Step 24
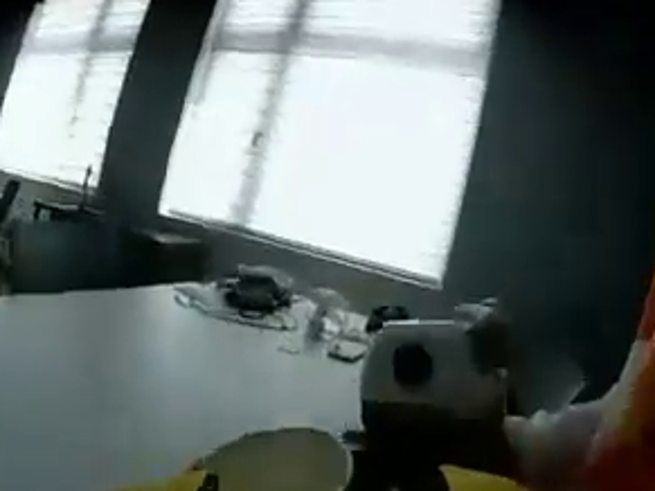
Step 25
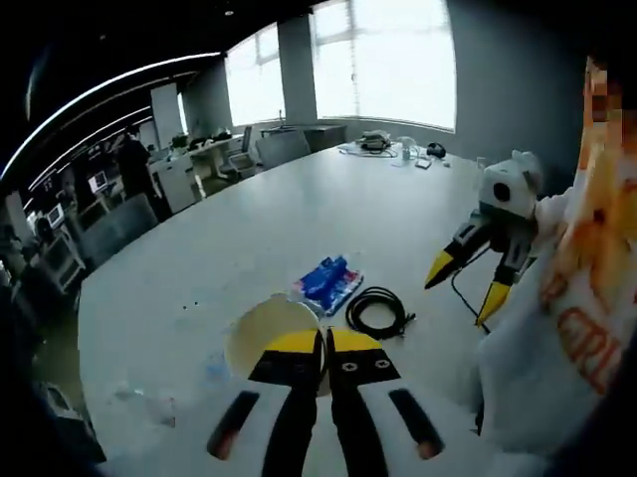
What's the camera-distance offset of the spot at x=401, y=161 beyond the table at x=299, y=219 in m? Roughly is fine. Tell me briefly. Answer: Around 0.5m deeper.
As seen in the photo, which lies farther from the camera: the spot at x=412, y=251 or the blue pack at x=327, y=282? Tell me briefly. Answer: It's the spot at x=412, y=251.
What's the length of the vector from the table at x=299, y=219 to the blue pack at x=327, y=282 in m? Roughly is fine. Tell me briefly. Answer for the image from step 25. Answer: Roughly 0.3m in a straight line.
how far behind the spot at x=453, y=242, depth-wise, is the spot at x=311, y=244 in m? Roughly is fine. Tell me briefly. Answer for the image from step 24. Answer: About 0.3m further away.
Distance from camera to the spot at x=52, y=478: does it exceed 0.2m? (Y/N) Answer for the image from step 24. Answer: Y
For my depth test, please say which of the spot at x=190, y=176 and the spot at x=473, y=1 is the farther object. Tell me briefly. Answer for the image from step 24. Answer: It's the spot at x=190, y=176.
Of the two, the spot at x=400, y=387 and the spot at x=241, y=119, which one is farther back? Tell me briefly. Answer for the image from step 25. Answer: The spot at x=241, y=119 sits farther back.
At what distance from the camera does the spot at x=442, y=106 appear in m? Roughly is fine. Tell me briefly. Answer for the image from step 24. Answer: 2.3m from the camera.
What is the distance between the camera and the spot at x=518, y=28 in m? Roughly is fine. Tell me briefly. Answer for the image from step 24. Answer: Close to 2.0m.
